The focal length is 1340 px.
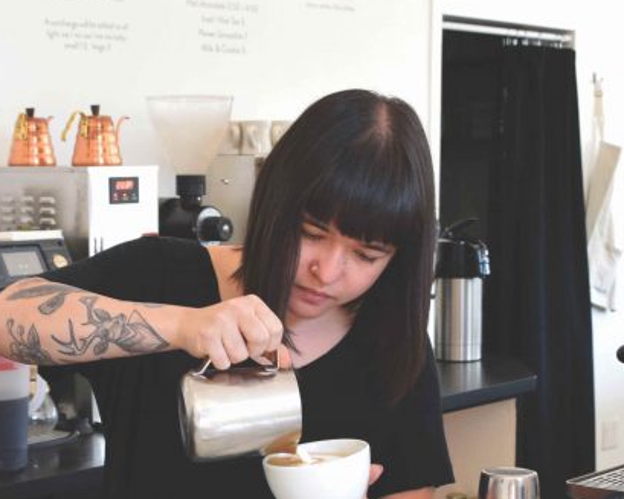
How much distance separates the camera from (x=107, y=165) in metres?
3.10

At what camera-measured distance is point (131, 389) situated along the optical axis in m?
1.70

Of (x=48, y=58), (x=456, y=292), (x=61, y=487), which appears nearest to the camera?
(x=61, y=487)

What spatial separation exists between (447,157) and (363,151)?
3698 millimetres

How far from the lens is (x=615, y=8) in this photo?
5213 mm

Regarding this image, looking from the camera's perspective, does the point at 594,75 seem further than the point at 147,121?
Yes

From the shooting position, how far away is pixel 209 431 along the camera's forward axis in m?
1.38

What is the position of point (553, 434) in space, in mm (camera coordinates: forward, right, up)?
(4925, 897, -688)

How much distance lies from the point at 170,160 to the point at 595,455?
2.36m

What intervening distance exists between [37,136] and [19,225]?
0.71 feet

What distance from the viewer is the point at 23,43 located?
11.0 ft

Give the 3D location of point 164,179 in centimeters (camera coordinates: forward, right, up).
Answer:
(365, -39, 18)

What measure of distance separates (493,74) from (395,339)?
3.36 m

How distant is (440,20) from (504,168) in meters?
0.71

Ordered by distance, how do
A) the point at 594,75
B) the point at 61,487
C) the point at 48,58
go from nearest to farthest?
the point at 61,487 < the point at 48,58 < the point at 594,75

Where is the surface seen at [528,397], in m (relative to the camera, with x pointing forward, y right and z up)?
(4.90, 0.80, -0.55)

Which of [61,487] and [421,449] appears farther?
[61,487]

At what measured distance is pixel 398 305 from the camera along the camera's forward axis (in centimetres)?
171

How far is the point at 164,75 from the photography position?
3.65m

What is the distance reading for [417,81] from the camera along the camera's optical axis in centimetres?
440

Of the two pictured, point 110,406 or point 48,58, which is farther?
point 48,58

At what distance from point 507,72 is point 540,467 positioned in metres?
1.45

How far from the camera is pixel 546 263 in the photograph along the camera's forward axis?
485 cm
